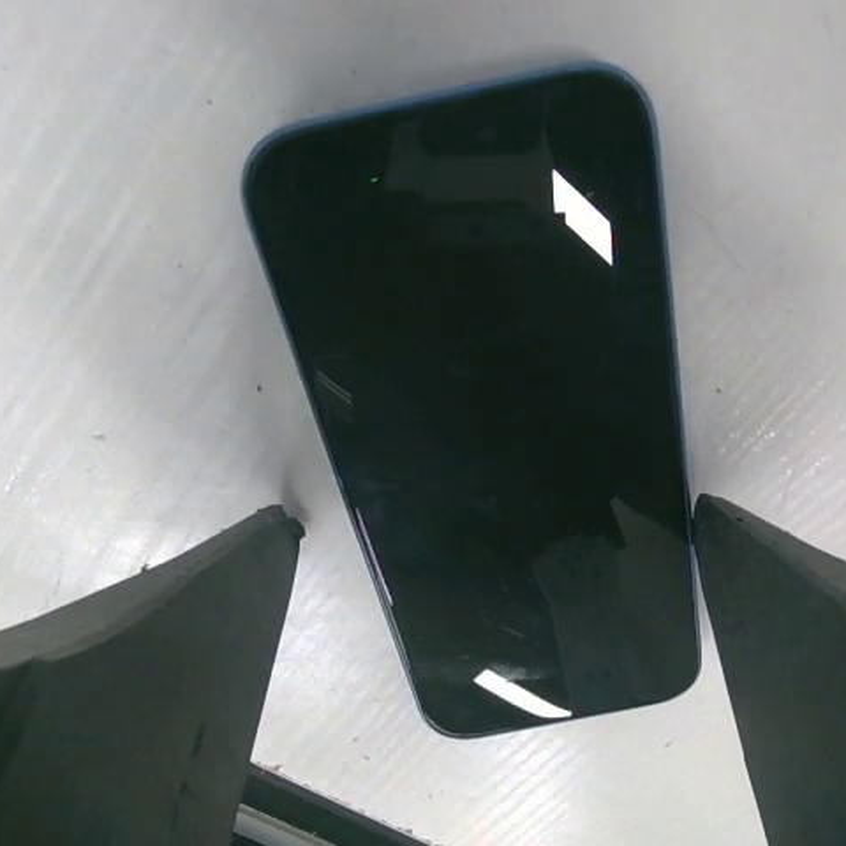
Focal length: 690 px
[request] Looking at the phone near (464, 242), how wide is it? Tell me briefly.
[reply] Close to 0.071 metres.
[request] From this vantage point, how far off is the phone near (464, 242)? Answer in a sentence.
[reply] That's 0.123 metres.
